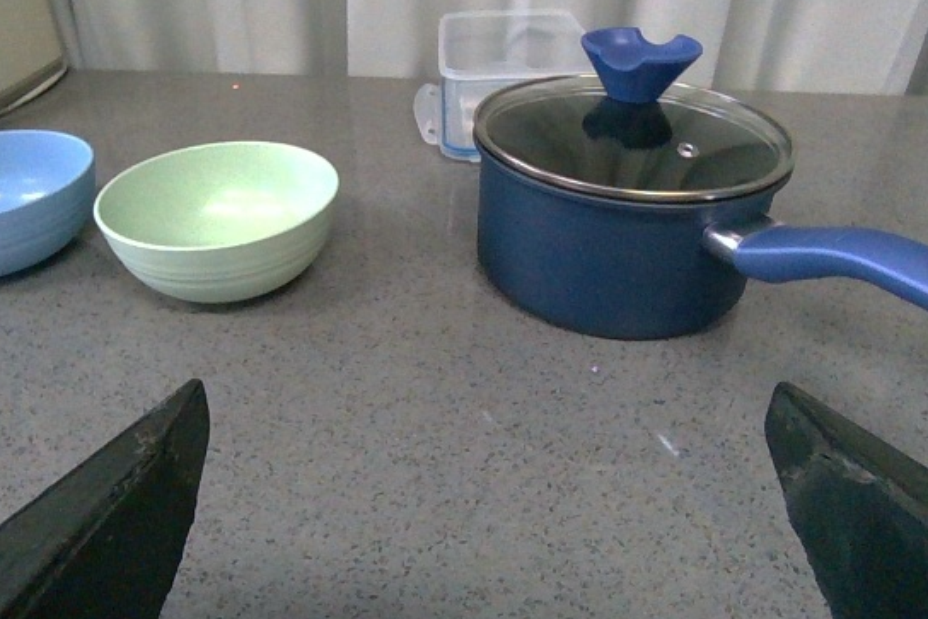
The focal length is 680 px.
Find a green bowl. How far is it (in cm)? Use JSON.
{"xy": [215, 222], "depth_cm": 42.9}
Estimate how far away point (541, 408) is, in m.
0.311
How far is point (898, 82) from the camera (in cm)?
70.7
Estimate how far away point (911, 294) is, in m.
0.242
